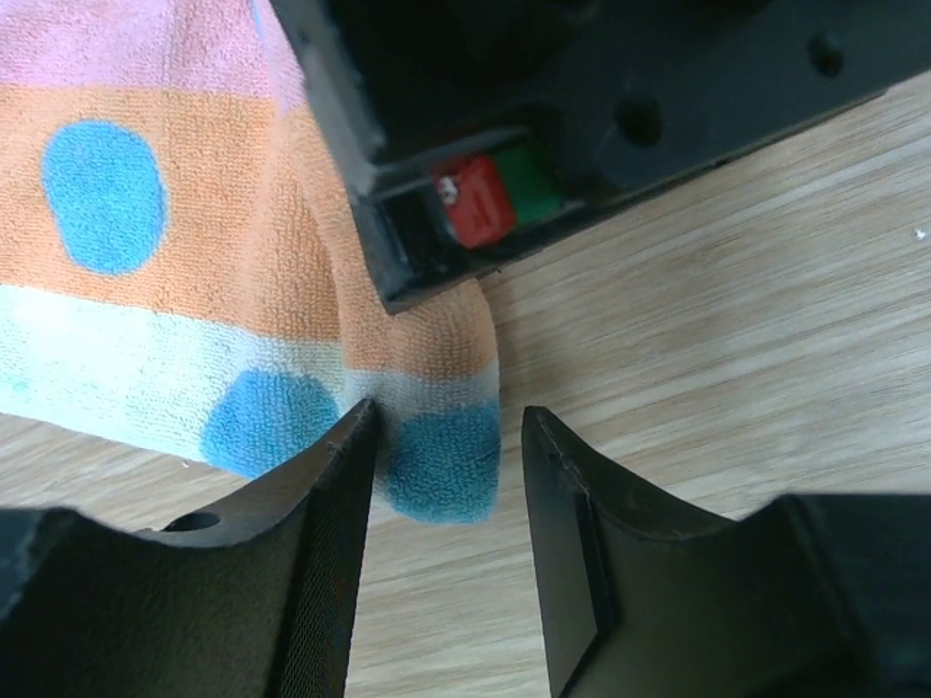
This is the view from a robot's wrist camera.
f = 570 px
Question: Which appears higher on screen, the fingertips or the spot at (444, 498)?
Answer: the fingertips

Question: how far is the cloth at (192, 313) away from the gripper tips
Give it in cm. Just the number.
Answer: 8.1

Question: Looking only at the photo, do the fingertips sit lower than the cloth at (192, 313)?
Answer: yes

